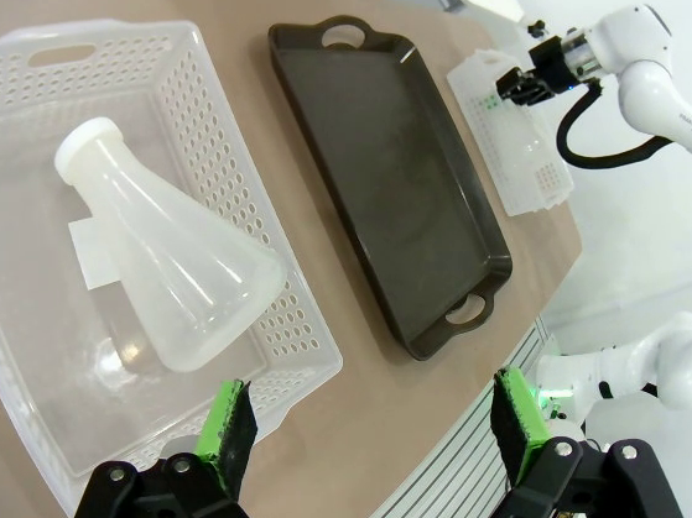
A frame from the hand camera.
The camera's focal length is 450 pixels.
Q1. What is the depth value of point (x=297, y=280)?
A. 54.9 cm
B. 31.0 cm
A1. B

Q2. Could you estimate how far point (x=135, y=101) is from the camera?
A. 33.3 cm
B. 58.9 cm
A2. A

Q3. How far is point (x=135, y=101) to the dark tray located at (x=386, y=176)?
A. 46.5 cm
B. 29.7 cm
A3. B

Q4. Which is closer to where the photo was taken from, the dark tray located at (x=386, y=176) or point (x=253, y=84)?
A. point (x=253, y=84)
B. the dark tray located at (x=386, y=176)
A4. A

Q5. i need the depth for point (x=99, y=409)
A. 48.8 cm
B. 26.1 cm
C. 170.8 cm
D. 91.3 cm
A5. B

